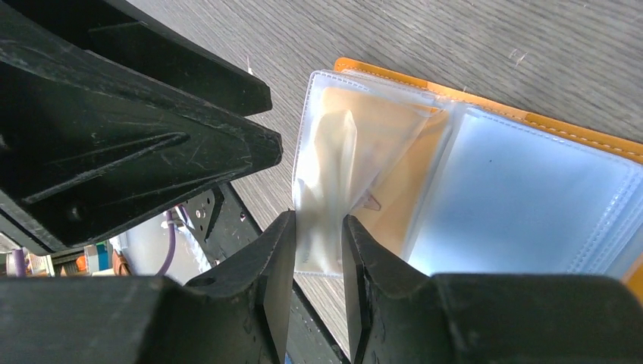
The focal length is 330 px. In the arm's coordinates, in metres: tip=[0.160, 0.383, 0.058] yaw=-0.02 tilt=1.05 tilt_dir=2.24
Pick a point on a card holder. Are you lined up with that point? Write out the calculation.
Card holder: at (576, 129)
Where the gripper would land if it went straight down: (316, 220)
Gap right in the picture ≈ 0.084 m
Gap up in the picture ≈ 0.041 m
Picture right, in the arm's axes = (cos(yaw), sin(yaw)) = (cos(-0.02), sin(-0.02)) = (1.000, -0.020)
Picture up, in the arm's axes = (-sin(yaw), cos(yaw)) = (0.020, 1.000)
Move = gap right × picture right + gap up × picture up = 0.084 × (1.000, -0.020) + 0.041 × (0.020, 1.000) = (0.085, 0.039) m
New position = tip + move = (0.160, 0.383) + (0.085, 0.039) = (0.245, 0.422) m
Distance to move = √(0.085² + 0.039²) = 0.094 m
Lined up (within 0.02 m)? 0.094 ≥ 0.02, so no
